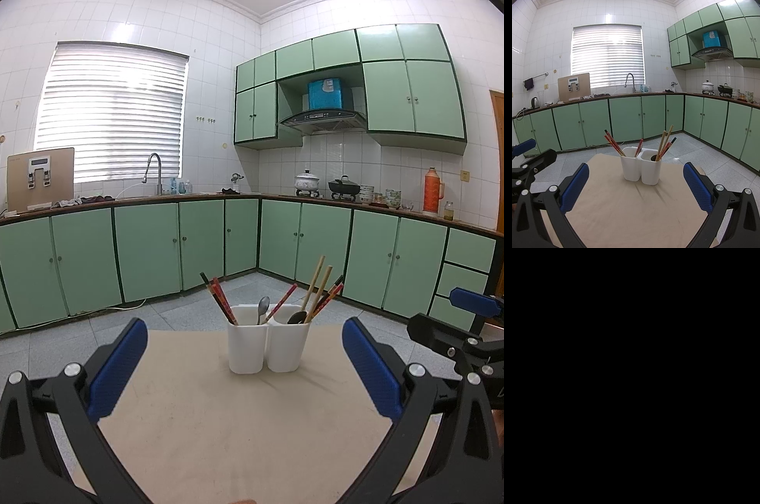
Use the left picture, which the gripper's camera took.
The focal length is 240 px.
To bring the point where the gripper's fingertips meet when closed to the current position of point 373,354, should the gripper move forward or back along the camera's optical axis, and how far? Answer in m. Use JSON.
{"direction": "back", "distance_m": 0.044}

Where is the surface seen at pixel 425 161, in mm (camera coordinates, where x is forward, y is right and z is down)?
(1532, 1488, -778)

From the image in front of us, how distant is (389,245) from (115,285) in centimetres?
190.6

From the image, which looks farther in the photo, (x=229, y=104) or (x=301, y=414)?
(x=229, y=104)

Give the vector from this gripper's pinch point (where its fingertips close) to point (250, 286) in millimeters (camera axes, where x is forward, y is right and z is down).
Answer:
(1989, -11, 266)

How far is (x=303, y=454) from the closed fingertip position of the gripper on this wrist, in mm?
288

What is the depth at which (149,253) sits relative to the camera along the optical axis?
156.9 centimetres

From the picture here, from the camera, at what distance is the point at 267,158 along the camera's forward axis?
279.5 centimetres

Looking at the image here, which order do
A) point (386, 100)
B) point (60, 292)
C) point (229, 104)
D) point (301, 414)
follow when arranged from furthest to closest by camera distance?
point (229, 104), point (386, 100), point (60, 292), point (301, 414)

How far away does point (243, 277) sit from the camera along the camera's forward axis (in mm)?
2297

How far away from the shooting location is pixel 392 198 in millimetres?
1460

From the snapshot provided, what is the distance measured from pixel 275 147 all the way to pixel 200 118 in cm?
95.6

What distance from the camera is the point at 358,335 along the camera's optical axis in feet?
0.327

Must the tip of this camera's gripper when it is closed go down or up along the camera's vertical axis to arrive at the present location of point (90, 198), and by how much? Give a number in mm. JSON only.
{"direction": "up", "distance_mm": 400}

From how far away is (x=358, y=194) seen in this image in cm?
188.1

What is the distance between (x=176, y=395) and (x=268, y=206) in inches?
78.63

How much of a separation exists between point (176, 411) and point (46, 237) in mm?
1370

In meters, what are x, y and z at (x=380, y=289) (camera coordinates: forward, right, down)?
(1.552, 0.941, 0.273)

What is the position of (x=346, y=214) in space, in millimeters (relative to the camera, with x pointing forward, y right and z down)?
(1664, 702, -284)

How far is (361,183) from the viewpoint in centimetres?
201.9

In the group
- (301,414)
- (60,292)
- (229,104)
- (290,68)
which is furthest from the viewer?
(229,104)

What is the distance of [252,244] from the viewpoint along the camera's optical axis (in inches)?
91.79

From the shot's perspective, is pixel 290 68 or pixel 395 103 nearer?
pixel 395 103

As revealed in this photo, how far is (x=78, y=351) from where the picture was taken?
39.24 inches

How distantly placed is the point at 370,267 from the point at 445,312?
0.678m

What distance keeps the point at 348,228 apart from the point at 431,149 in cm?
106.3

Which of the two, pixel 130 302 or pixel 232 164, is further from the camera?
pixel 232 164
